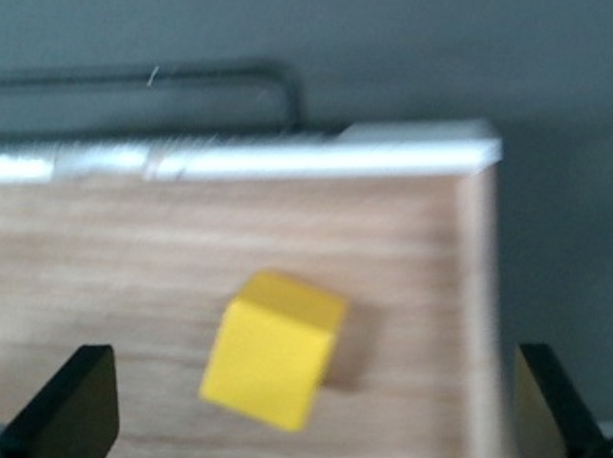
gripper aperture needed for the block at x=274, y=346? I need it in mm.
~51 millimetres
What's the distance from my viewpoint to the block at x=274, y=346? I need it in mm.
~304 millimetres
